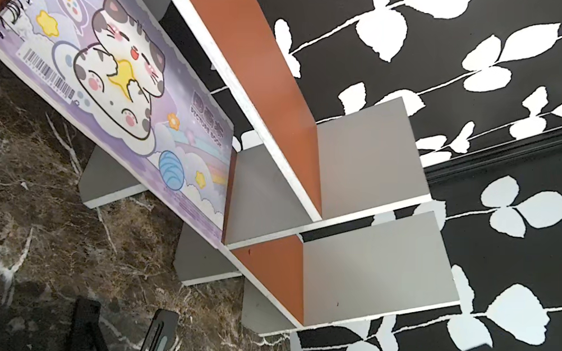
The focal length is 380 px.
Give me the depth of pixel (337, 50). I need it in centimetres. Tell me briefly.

In camera coordinates, pixel (337, 50) has a depth of 63.6 centimeters.

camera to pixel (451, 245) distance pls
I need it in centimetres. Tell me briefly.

Pixel (451, 245) appears at a camera distance of 85.6 centimeters.

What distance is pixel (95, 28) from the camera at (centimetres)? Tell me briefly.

The camera sees pixel (95, 28) at a depth of 33.7 centimeters.

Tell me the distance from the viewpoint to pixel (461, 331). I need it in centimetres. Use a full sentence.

As far as I can tell, pixel (461, 331) is 77.6 centimeters from the camera.

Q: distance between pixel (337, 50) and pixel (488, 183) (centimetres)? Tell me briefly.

The estimated distance from pixel (488, 183) to pixel (337, 50) is 50.5 centimeters.

